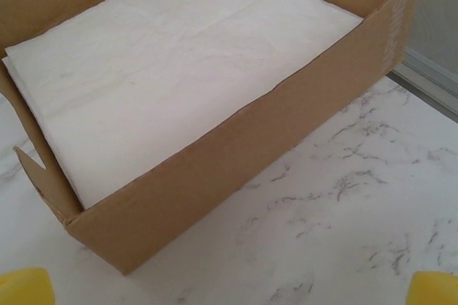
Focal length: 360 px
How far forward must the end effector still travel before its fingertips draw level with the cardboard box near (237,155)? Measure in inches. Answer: 3.3 inches.
